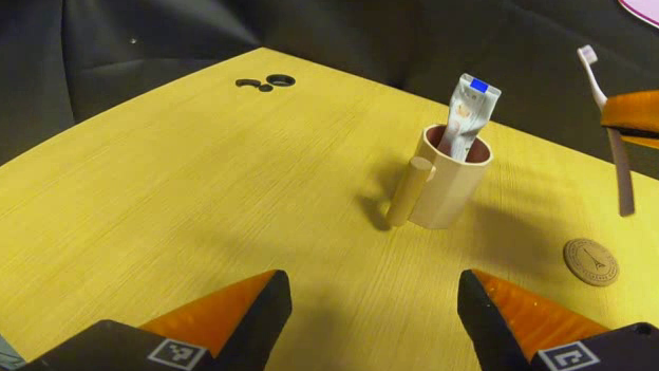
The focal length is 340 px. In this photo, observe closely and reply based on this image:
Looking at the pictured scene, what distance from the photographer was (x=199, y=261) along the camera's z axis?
28.3 cm

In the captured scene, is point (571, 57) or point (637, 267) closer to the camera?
point (637, 267)

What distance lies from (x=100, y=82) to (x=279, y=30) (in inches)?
17.14

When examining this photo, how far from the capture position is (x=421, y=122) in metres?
0.534

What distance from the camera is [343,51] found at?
60.5 cm

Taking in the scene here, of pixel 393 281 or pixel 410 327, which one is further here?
pixel 393 281

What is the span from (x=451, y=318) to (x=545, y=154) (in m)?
0.401

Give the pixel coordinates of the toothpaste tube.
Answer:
(467,112)

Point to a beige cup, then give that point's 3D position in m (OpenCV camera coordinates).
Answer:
(444, 189), at (0.110, 0.007, 0.314)

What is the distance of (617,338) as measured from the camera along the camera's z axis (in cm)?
6.3

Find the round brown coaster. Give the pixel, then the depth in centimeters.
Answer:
[590, 261], 31.1 centimeters

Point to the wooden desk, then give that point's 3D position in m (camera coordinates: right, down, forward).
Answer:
(179, 195), at (-0.159, 0.018, 0.336)

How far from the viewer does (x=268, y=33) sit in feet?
2.110

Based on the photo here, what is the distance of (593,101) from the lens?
43.4cm

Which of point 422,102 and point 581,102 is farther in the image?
point 422,102

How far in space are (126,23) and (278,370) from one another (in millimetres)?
747

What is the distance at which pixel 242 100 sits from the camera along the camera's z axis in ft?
1.656

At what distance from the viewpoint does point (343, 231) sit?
0.339m

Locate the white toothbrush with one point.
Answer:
(625, 186)

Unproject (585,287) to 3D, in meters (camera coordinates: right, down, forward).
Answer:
(0.276, 0.148, 0.287)

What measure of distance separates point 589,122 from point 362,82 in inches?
17.51

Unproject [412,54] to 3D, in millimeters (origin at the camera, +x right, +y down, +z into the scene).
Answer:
(145, -263, 545)
